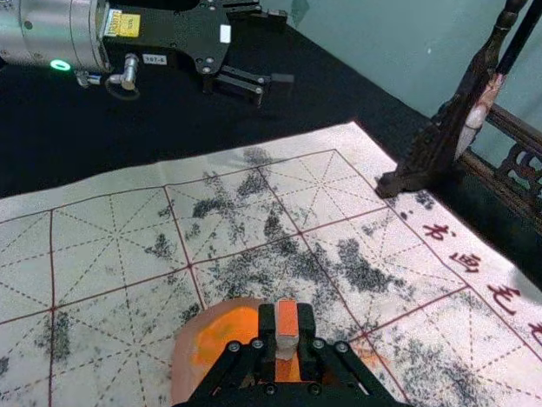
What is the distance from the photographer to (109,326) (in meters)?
0.231

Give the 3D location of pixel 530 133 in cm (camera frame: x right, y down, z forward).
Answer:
(18.4, -5.0, 24.1)

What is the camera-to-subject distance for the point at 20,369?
209 millimetres

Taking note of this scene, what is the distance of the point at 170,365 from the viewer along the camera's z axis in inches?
8.51

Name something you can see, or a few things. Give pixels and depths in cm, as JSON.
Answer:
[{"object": "dish", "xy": [186, 356], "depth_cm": 20.6}, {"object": "block", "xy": [287, 318], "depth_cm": 15.2}]

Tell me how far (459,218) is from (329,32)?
43.0cm

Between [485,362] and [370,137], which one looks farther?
[370,137]

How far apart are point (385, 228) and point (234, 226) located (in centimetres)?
13.6

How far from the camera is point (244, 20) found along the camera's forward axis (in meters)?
0.300

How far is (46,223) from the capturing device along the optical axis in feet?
0.945

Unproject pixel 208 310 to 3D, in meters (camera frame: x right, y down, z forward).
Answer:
(-0.042, 0.073, 0.230)

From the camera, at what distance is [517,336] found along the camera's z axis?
0.240 meters

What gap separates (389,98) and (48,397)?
0.499 meters

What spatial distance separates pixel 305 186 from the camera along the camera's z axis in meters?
0.346

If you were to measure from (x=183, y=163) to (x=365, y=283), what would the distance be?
0.712 feet

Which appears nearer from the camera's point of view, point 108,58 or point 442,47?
point 108,58

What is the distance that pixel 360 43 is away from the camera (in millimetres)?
540

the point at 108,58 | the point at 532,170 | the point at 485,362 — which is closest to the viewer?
the point at 485,362
